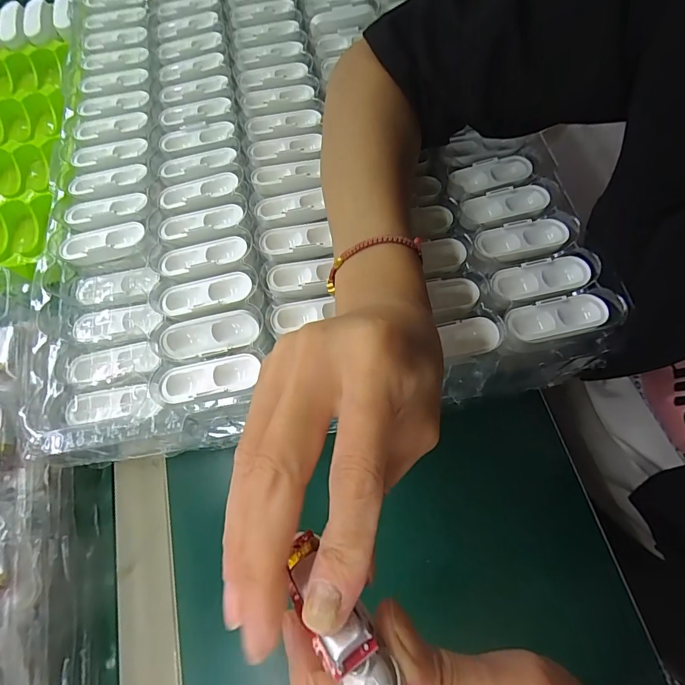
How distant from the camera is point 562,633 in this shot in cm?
28.5

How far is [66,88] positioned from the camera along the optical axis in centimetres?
34.7

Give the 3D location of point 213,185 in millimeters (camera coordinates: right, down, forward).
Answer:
(-106, -129, 312)

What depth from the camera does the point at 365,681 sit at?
124mm

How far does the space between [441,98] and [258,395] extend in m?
0.227

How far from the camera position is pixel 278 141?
32.4 centimetres

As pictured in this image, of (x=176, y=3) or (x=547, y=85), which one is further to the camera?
(x=176, y=3)

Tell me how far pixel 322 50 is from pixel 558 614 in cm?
49.7

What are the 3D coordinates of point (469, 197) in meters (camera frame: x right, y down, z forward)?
(0.097, -0.113, 0.305)

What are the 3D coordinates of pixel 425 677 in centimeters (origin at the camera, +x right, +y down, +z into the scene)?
(2.5, 10.3, 13.5)

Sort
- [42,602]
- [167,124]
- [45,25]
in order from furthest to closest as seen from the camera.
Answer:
[45,25], [167,124], [42,602]

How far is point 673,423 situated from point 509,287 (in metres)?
0.138

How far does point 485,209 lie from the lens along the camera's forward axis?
1.009 feet

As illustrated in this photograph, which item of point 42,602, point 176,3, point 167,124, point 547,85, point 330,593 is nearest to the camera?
point 330,593

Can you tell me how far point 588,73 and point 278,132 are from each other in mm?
223

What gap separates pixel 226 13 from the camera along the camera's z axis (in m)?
0.375

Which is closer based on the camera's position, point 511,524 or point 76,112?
point 511,524

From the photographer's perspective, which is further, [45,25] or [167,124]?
[45,25]

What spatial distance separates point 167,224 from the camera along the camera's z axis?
0.299m

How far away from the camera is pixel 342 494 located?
0.128 meters

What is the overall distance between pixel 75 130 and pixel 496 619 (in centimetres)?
50.7

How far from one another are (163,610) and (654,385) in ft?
1.226

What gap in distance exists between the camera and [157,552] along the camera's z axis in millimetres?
297
